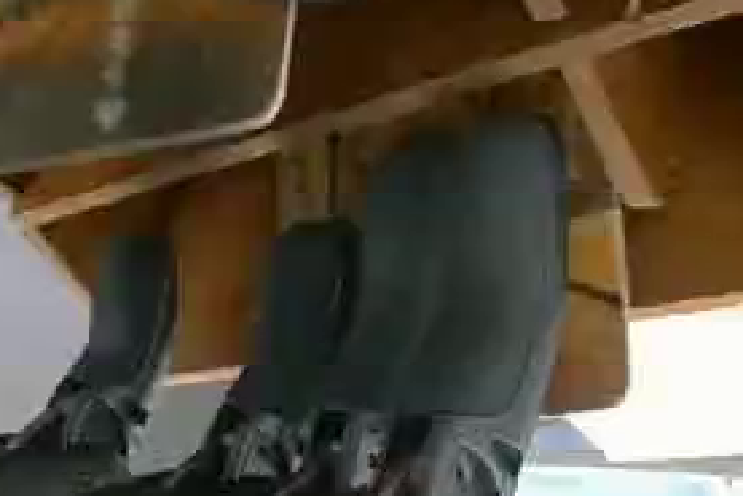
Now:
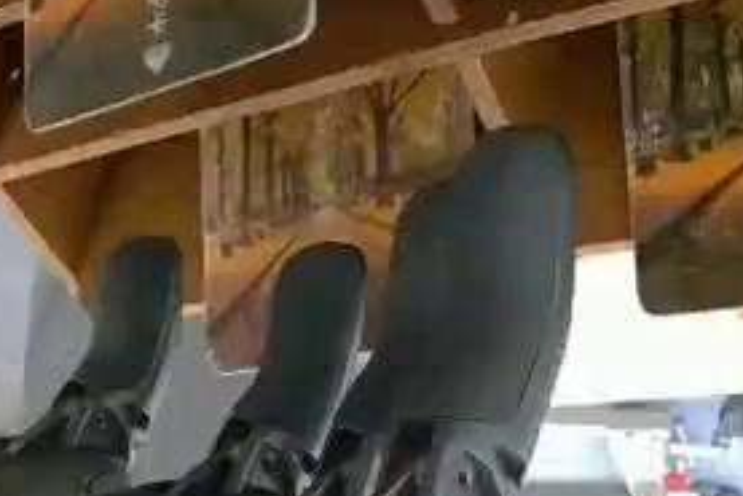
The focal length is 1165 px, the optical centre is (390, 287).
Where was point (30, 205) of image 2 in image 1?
[77, 246]
